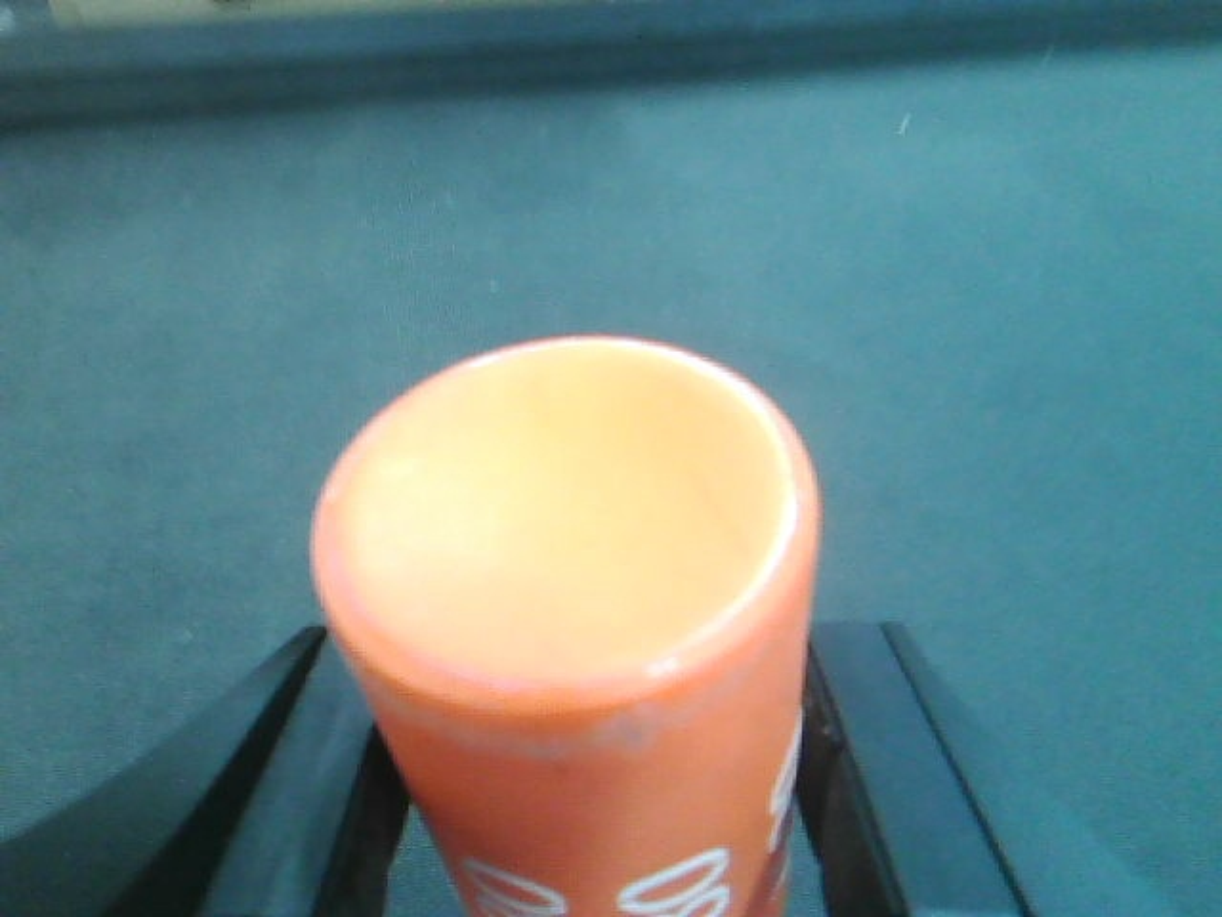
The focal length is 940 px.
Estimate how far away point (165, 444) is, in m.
0.540
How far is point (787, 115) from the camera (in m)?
0.822
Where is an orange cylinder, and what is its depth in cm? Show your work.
Location: (575, 554)
Edges: (329, 626), (808, 626)
Span in the image = 808 − 329 = 479 px
True span ≈ 4.0 cm
Distance from the camera = focal length × true span / span in the image = 940 × 4.0 / 479 = 7.8 cm
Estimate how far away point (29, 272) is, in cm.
66.1
